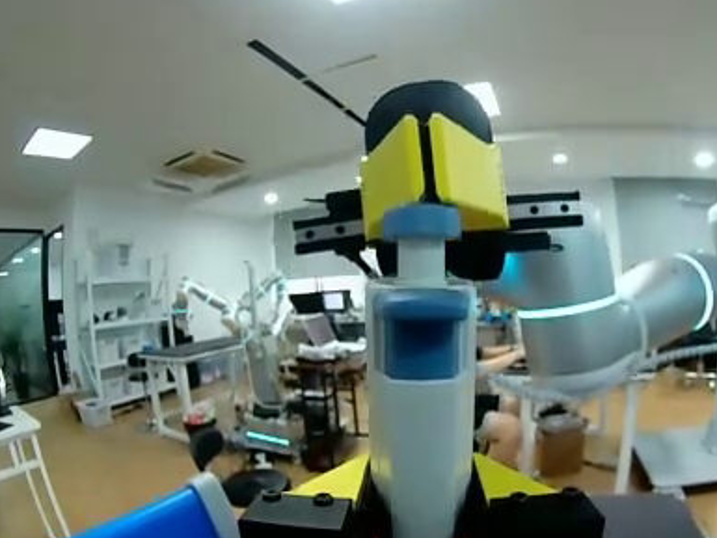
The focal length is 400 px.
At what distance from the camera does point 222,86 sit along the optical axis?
248.2cm

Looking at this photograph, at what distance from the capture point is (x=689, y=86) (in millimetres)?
1981

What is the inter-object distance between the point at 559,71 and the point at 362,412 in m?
3.320

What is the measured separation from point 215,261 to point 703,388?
21.051 feet

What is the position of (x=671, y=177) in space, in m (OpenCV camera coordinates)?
(4.165, -1.399, 4.063)

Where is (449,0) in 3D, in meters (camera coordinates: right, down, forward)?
(0.412, -1.434, 1.702)

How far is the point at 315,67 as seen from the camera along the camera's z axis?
2400 mm

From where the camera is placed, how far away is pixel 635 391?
53.64 inches

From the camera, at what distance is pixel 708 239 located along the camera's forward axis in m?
3.806

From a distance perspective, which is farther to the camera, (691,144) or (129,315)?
(129,315)

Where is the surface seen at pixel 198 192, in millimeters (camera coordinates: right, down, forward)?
(-2093, -1014, 4797)

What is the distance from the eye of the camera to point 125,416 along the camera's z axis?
3499 mm

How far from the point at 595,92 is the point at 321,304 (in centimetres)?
465.2

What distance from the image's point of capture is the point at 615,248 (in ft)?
14.532

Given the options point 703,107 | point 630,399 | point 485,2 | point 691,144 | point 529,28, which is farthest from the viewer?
point 691,144

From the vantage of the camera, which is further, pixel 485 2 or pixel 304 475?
pixel 304 475

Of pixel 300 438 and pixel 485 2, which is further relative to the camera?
pixel 300 438

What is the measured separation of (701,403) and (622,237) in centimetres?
259.7

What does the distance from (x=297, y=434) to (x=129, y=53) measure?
2.667m

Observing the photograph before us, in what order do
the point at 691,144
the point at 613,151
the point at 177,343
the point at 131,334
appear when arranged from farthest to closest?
1. the point at 177,343
2. the point at 131,334
3. the point at 613,151
4. the point at 691,144

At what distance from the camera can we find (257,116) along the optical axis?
3.043 metres

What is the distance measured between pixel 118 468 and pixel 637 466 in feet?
11.678

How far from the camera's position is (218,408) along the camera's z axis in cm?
344.4
